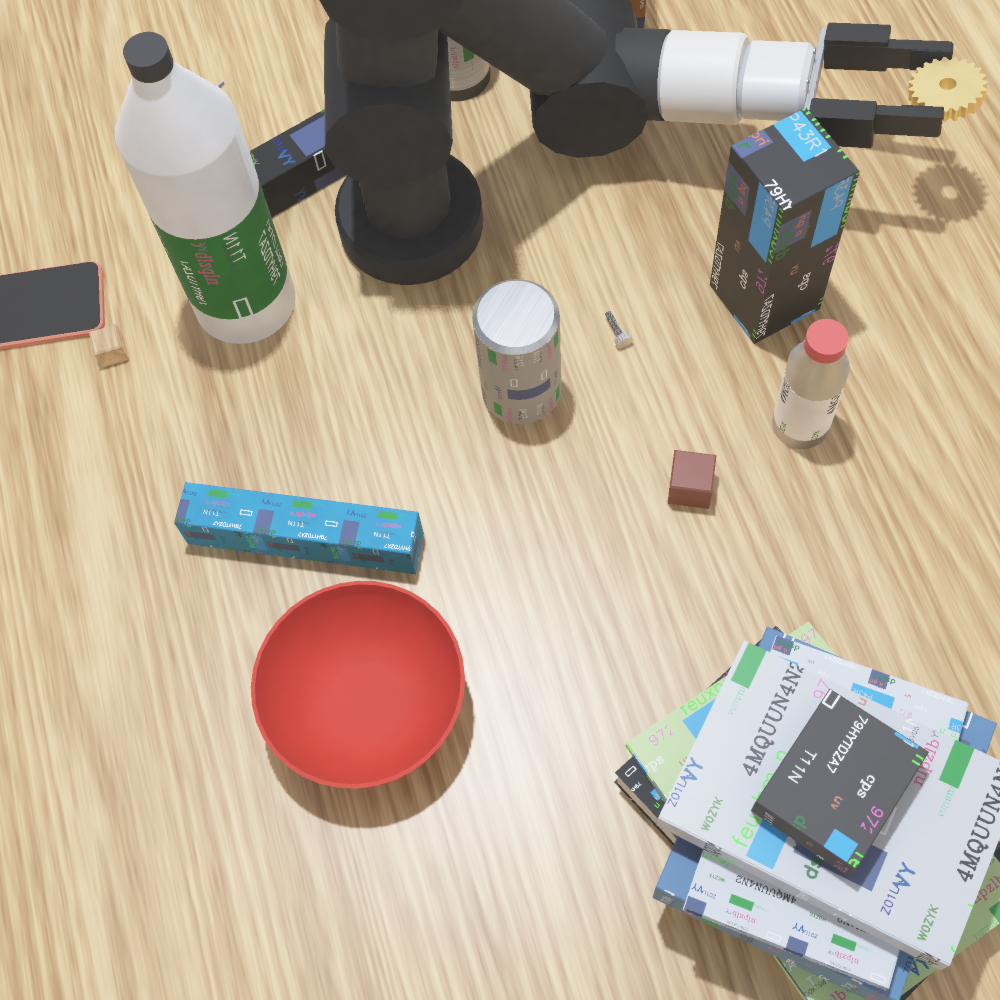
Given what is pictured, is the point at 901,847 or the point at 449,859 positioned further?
the point at 449,859

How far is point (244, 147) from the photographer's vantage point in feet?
3.42

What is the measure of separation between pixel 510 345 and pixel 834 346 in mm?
236

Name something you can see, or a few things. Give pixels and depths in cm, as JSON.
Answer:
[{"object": "can", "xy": [518, 350], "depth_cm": 106.0}, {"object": "book", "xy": [908, 854], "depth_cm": 89.6}]

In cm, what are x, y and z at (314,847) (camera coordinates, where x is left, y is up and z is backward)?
(13.5, -25.3, -103.7)

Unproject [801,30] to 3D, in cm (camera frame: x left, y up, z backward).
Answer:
(-28.0, 43.5, -132.2)

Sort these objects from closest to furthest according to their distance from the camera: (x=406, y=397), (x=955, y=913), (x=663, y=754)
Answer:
1. (x=955, y=913)
2. (x=663, y=754)
3. (x=406, y=397)

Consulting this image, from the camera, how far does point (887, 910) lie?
88.3cm

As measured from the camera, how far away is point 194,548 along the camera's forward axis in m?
1.14

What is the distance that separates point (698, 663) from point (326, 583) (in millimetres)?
295

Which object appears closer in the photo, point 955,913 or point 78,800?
point 955,913

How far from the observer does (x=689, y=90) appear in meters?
1.16

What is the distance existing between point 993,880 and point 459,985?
0.37 m

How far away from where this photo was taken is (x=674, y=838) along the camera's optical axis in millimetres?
1012

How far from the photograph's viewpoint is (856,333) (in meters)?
1.19

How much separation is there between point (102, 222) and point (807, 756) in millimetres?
781

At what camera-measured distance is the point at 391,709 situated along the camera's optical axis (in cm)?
107.2

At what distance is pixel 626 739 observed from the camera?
3.472 ft
